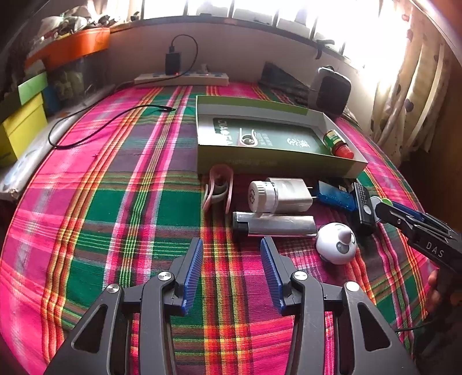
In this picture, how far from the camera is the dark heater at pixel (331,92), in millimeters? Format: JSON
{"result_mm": 353}
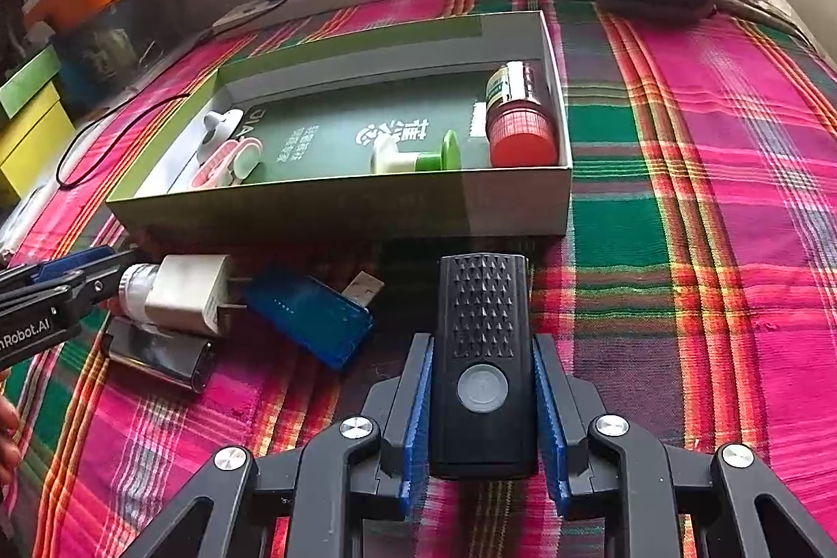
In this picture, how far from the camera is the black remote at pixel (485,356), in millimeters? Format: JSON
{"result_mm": 111}
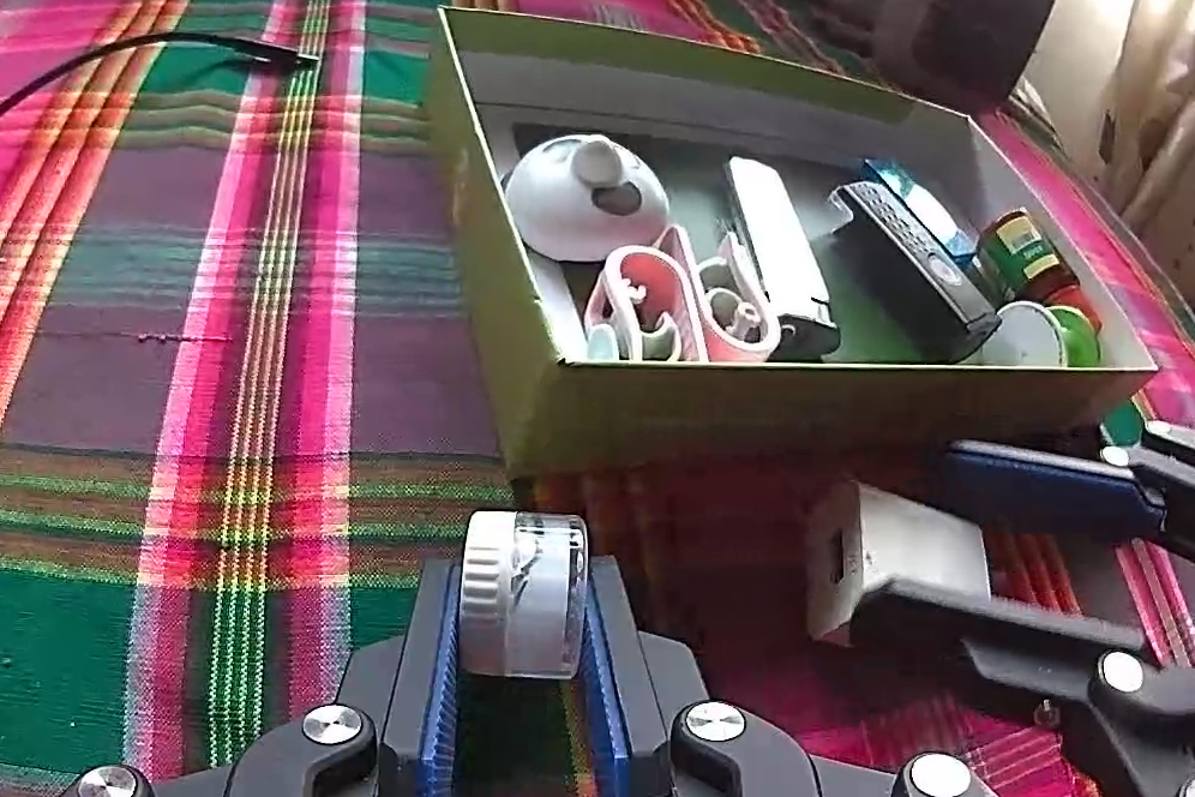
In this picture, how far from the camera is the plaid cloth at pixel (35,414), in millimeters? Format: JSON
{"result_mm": 133}
